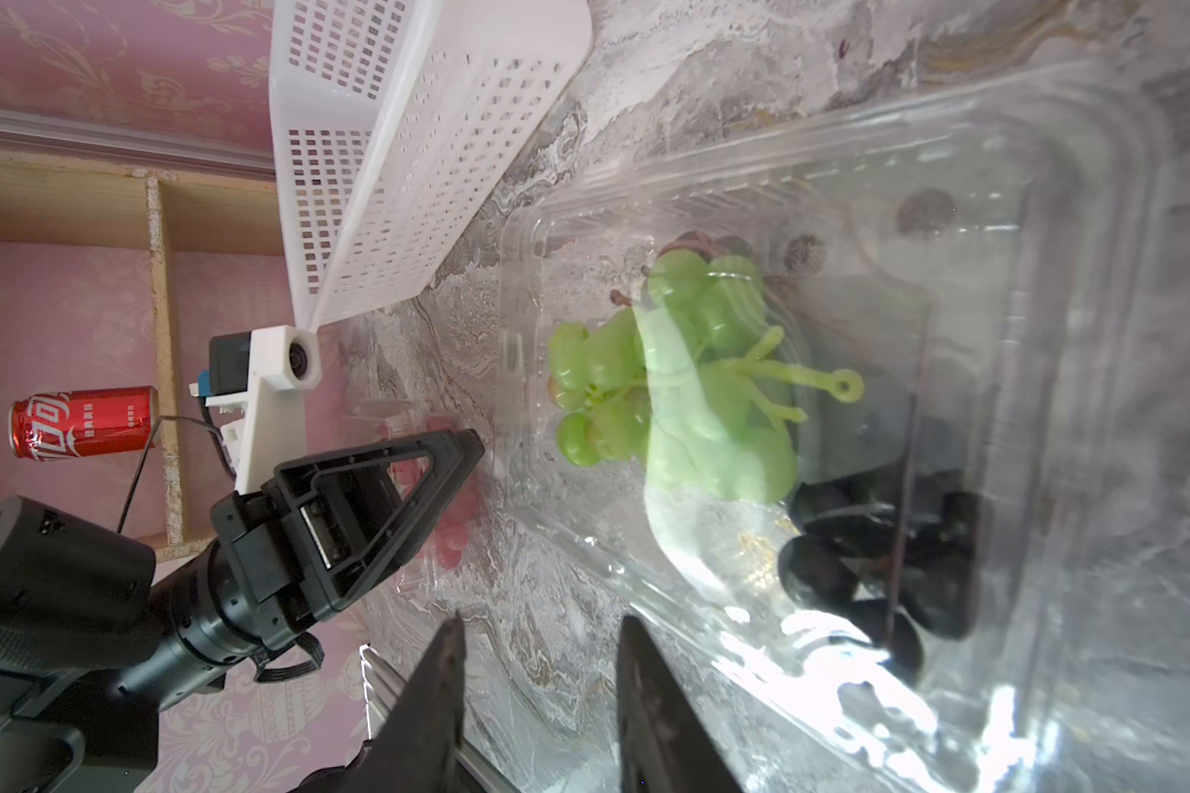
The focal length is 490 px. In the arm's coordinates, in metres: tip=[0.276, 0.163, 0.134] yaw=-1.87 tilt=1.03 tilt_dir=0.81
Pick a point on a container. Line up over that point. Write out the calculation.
Container: pixel (940, 227)
Going straight down, the gripper lands at: (843, 516)
Error right in the image ≈ 0.023 m
Error up in the image ≈ 0.086 m
Image right, in the arm's axes = (cos(yaw), sin(yaw)) = (cos(-1.87), sin(-1.87)) = (-0.295, -0.956)
Image up, in the arm's axes = (-sin(yaw), cos(yaw)) = (0.956, -0.295)
Move = error right × image right + error up × image up = 0.023 × (-0.295, -0.956) + 0.086 × (0.956, -0.295) = (0.075, -0.047) m
Target = tip + move = (0.276, 0.163) + (0.075, -0.047) = (0.351, 0.116) m
Length of the move = √(0.075² + (-0.047)²) = 0.089 m
Already lined up (within 0.02 m)? 0.089 ≥ 0.02, so no
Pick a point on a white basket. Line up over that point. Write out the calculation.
White basket: pixel (429, 40)
Going straight down, the gripper lands at: (843, 516)
Error right in the image ≈ -0.099 m
Error up in the image ≈ 0.155 m
Image right, in the arm's axes = (cos(yaw), sin(yaw)) = (cos(-1.87), sin(-1.87)) = (-0.295, -0.956)
Image up, in the arm's axes = (-sin(yaw), cos(yaw)) = (0.956, -0.295)
Move = error right × image right + error up × image up = -0.099 × (-0.295, -0.956) + 0.155 × (0.956, -0.295) = (0.177, 0.049) m
Target = tip + move = (0.276, 0.163) + (0.177, 0.049) = (0.453, 0.212) m
Length of the move = √(0.177² + 0.049²) = 0.184 m
Already lined up (within 0.02 m)? 0.184 ≥ 0.02, so no
